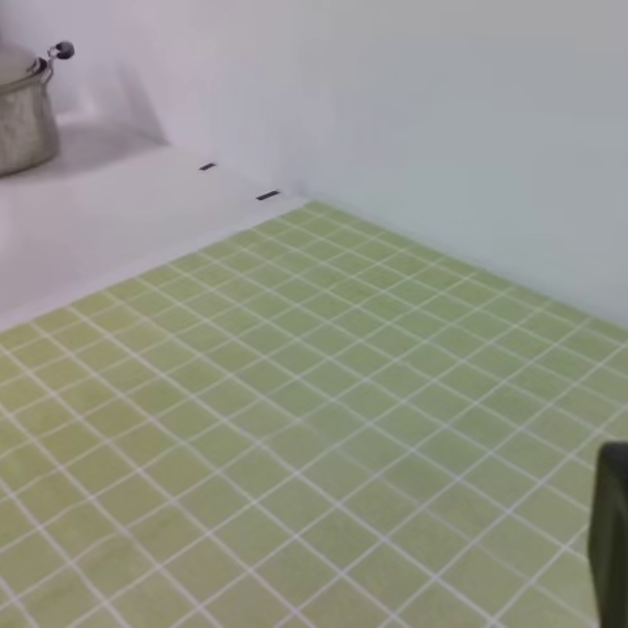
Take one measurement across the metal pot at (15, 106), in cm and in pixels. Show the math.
Real size ≈ 16.9 cm
Edge pixels: (31, 52), (31, 168)
Apparent size = 168 - 52 = 116 px
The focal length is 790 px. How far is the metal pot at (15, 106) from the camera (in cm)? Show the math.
Distance from the camera = focal length × real size / apparent size = 790 × 16.9 / 116 = 115.1 cm
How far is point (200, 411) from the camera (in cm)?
66.5
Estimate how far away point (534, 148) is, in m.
0.744
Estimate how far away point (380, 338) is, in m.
0.751
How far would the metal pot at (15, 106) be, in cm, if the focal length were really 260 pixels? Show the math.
Distance from the camera = focal length × real size / apparent size = 260 × 16.9 / 116 = 37.9 cm
